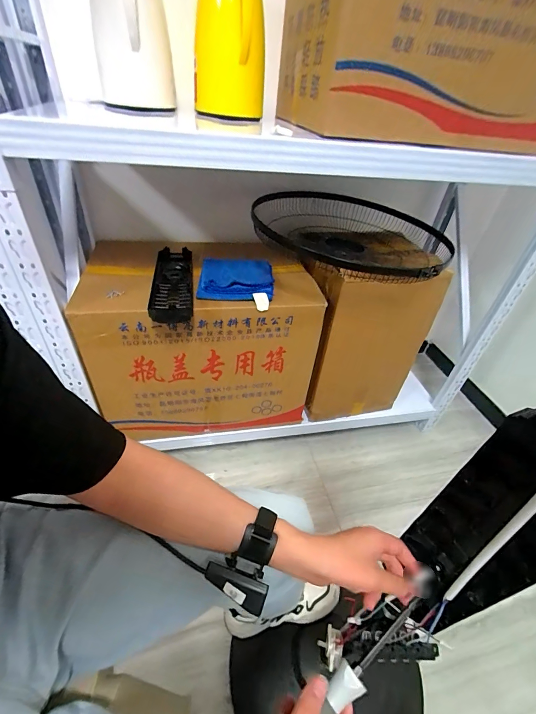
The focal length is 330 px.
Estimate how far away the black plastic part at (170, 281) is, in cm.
80.1
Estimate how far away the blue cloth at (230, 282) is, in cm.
82.2
